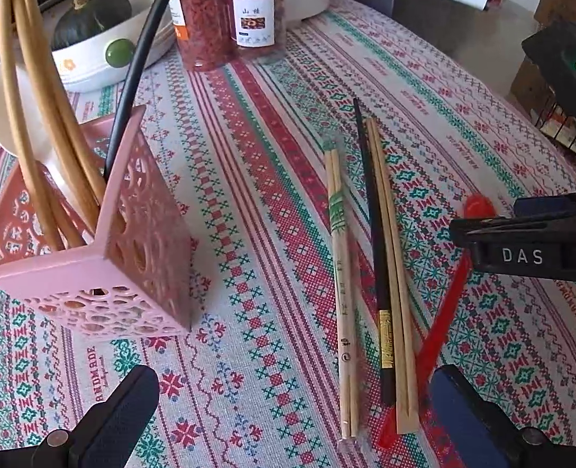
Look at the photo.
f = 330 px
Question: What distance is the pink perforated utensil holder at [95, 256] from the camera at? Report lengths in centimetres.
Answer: 8.6

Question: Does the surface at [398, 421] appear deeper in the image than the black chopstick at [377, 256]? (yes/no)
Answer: No.

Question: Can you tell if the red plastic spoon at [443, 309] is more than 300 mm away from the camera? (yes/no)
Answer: No.

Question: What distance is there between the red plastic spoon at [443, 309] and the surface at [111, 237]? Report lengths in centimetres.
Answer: 17.4

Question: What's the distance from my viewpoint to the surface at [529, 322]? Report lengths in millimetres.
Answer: 163

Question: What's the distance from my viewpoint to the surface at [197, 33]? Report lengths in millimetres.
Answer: 276

